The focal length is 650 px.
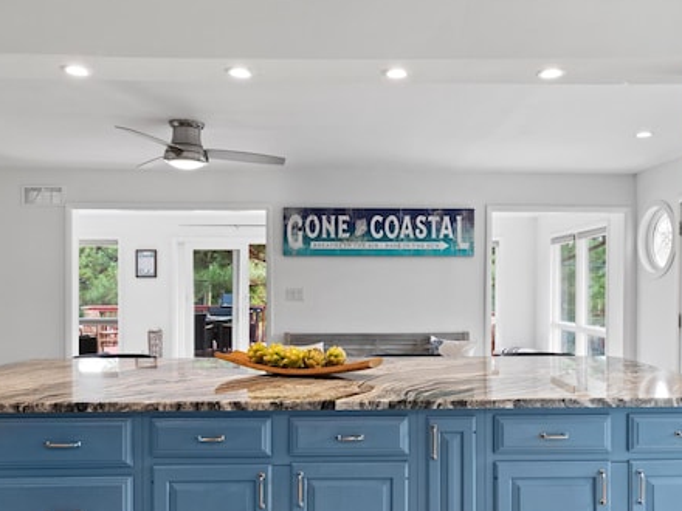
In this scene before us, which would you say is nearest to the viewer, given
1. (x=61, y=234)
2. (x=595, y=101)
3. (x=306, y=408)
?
(x=306, y=408)

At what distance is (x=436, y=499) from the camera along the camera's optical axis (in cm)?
224

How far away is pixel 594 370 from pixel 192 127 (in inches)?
109

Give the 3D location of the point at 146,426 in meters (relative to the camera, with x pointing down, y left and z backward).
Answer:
(0.58, 0.66, -2.18)

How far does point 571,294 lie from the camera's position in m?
8.11

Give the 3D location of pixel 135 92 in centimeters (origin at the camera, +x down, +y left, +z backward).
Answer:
(-90, 113, -356)

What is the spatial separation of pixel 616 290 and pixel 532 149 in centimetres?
219

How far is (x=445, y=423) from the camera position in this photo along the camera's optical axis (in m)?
2.25

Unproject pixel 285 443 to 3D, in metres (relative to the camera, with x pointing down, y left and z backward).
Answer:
(0.64, 0.19, -2.21)

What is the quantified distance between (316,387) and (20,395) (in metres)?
1.04

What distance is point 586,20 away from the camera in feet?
8.19

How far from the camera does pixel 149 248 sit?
837 cm

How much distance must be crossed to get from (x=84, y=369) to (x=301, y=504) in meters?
1.26

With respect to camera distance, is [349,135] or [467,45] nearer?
[467,45]

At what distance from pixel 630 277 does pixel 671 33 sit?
425cm

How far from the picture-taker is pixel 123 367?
2931mm

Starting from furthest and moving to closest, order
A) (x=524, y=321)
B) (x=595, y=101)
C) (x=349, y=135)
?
(x=524, y=321) → (x=349, y=135) → (x=595, y=101)

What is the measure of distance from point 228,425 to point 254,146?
3.20m

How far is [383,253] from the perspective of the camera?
6202 mm

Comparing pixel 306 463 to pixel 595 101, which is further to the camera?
pixel 595 101

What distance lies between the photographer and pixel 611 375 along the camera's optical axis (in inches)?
108

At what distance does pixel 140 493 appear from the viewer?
217cm

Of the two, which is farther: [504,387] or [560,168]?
[560,168]
